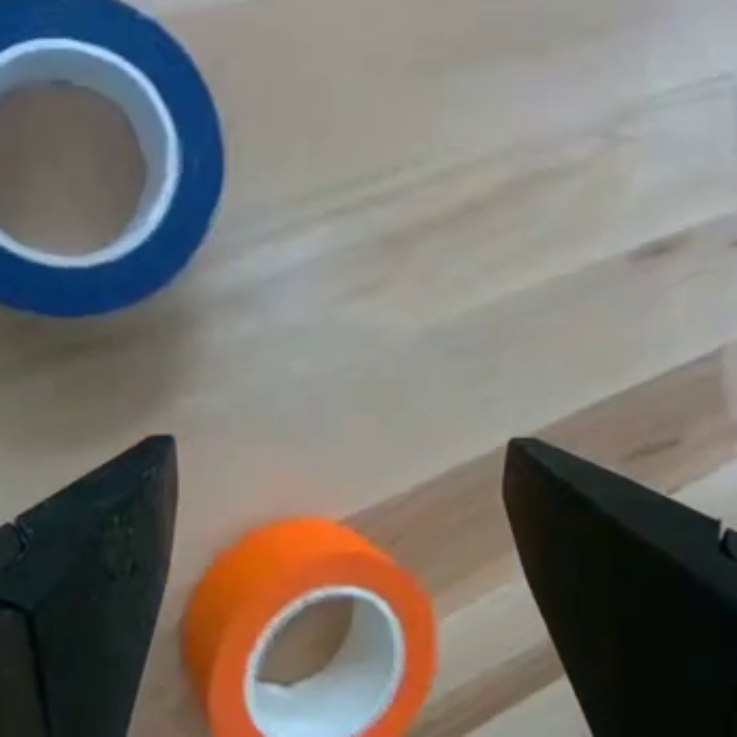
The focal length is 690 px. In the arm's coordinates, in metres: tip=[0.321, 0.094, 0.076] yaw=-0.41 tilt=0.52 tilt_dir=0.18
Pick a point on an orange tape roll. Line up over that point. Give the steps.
Orange tape roll: pixel (300, 565)
Where the gripper would land: (200, 418)
Offset right in the image ≈ 0.017 m
Offset up in the image ≈ -0.033 m
Image right, in the arm's axes = (cos(yaw), sin(yaw)) = (cos(-0.41), sin(-0.41)) = (0.917, -0.399)
Image up, in the arm's axes = (-sin(yaw), cos(yaw)) = (0.399, 0.917)
Move = offset right × image right + offset up × image up = 0.017 × (0.917, -0.399) + (-0.033) × (0.399, 0.917) = (0.002, -0.037) m
Target = tip + move = (0.321, 0.094) + (0.002, -0.037) = (0.323, 0.057) m
Length of the move = √(0.002² + (-0.037)²) = 0.037 m
Lined up before the move (within 0.02 m)? 0.037 ≥ 0.02, so no
